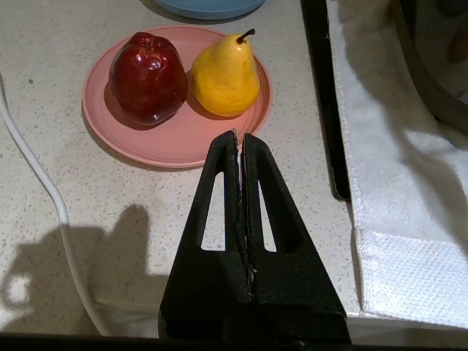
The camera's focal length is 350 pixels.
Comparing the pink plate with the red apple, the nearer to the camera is the red apple.
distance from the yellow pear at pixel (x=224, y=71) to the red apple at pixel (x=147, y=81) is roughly 71 mm
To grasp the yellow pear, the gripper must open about 61 mm.
